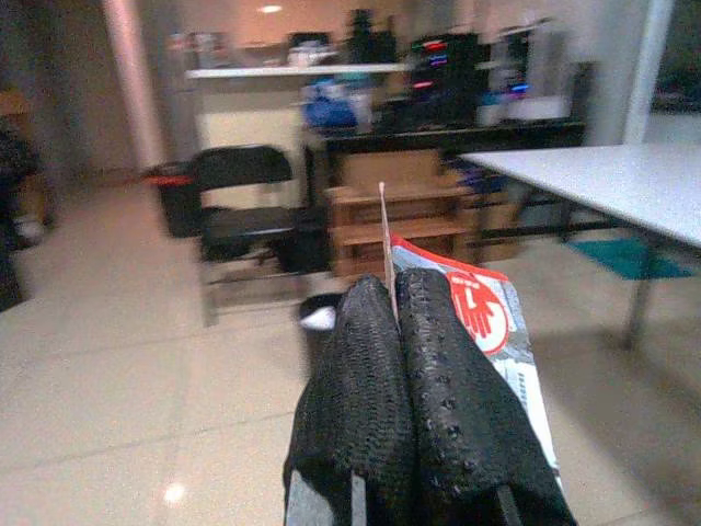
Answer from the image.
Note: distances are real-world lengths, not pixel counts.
pixel x=365, y=404 / pixel x=340, y=336 distance - 0.017 m
farther item, pixel x=365, y=404 vs pixel x=49, y=466 - Pixel x=49, y=466
larger camera distance pixel x=340, y=336 or pixel x=489, y=332 - Pixel x=489, y=332
distant one of pixel x=348, y=356, pixel x=203, y=427 - Pixel x=203, y=427
pixel x=323, y=367 camera depth - 0.073 m
